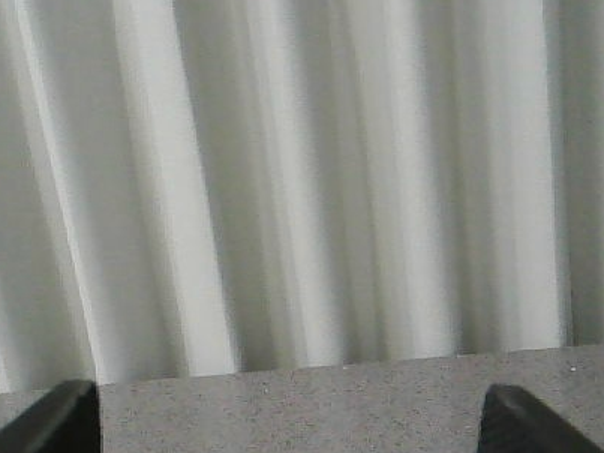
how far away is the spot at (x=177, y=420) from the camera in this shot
~776 mm
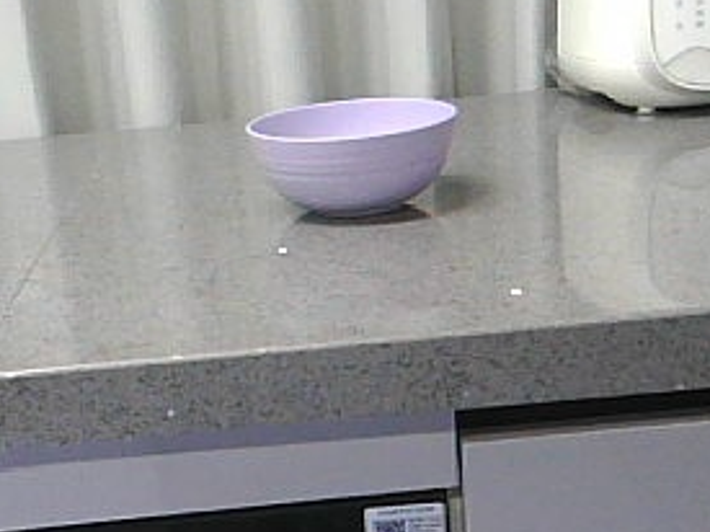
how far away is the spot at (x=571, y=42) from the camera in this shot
~1118 mm
